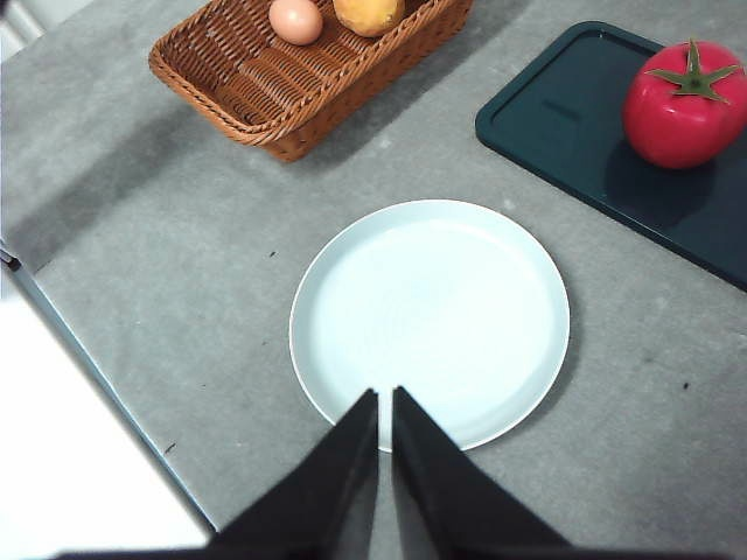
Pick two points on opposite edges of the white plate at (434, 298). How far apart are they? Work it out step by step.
Actual size ≈ 18.5 cm
Opposite edges: (289, 327), (568, 323)
Apparent size = √((568 − 289)² + (327 − 323)²) = 279 px
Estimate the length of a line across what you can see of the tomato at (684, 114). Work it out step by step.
Actual size ≈ 8.1 cm
Opposite edges: (684, 43), (684, 167)
Apparent size = 167 − 43 = 124 px
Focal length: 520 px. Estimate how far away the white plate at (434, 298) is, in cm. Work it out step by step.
Distance from the camera = focal length × actual size ÷ apparent size = 520 × 18.5 ÷ 279 = 34.5 cm
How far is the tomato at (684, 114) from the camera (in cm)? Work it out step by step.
Distance from the camera = focal length × actual size ÷ apparent size = 520 × 8.1 ÷ 124 = 34.0 cm
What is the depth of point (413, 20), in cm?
43.2
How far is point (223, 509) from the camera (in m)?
0.331
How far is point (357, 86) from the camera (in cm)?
44.7
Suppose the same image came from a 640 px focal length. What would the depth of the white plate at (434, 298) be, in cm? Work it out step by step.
Distance from the camera = focal length × actual size ÷ apparent size = 640 × 18.5 ÷ 279 = 42.4 cm
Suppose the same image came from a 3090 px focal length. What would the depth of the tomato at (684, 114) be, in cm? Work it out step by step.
Distance from the camera = focal length × actual size ÷ apparent size = 3090 × 8.1 ÷ 124 = 201.8 cm
